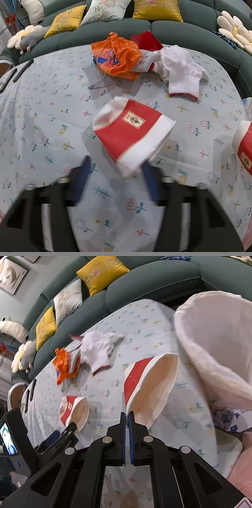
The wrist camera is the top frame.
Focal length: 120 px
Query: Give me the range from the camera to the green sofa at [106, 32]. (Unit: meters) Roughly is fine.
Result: About 0.60 meters.
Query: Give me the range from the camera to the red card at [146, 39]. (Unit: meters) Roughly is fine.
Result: About 0.23 meters.
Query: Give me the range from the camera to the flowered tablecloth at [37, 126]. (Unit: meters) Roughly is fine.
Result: About 0.19 meters.
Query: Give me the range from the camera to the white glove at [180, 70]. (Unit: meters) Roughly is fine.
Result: About 0.18 meters.
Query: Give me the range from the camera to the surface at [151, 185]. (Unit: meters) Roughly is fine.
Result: About 0.08 meters.
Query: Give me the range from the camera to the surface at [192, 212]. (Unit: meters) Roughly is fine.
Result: About 0.05 meters.
